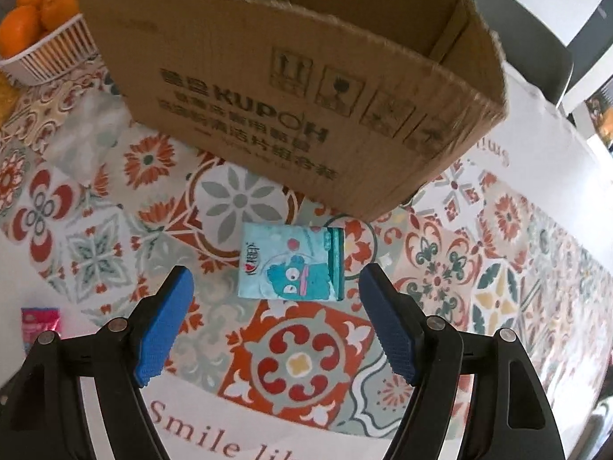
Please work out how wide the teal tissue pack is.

69 mm

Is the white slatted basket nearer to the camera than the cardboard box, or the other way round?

The cardboard box

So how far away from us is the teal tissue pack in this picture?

175 mm

